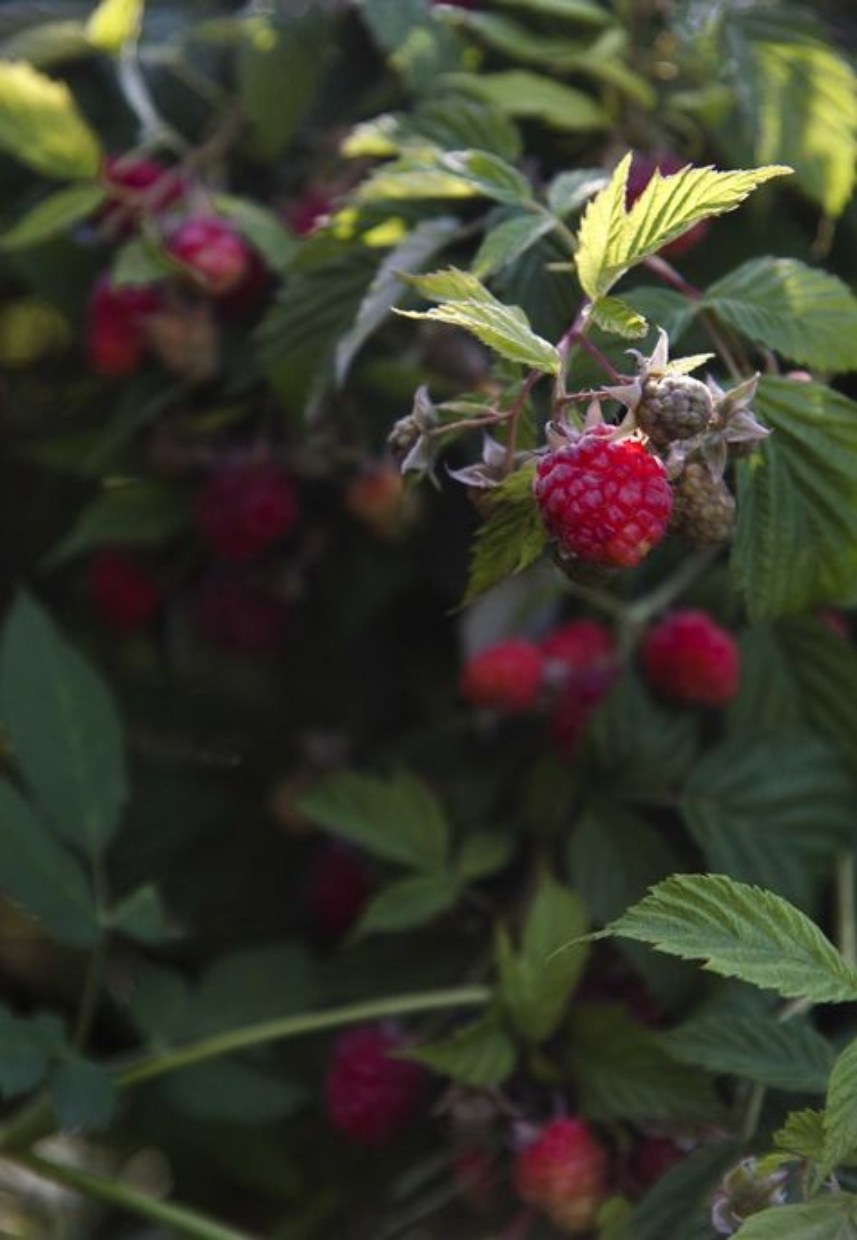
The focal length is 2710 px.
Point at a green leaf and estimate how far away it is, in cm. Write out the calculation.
Location: (653, 216)
Endpoints: (577, 256), (783, 167)
Size in the image = √((783 - 577)² + (256 - 167)²) = 224 px
Actual size ≈ 3.1 cm
Distance = focal length × actual size / size in the image = 2710 × 3.1 / 224 = 37.5 cm
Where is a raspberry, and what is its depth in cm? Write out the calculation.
Location: (604, 499)
Endpoints: (548, 454), (658, 541)
Size in the image = √((658 - 548)² + (541 - 454)²) = 140 px
Actual size ≈ 1.9 cm
Distance = focal length × actual size / size in the image = 2710 × 1.9 / 140 = 36.8 cm
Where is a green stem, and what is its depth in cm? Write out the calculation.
Location: (301, 1026)
Endpoints: (116, 1077), (486, 987)
Size in the image = √((486 - 116)² + (1077 - 987)²) = 381 px
Actual size ≈ 6.7 cm
Distance = focal length × actual size / size in the image = 2710 × 6.7 / 381 = 47.7 cm
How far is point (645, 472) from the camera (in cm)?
35.9
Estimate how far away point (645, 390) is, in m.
0.365
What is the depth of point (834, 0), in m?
0.568
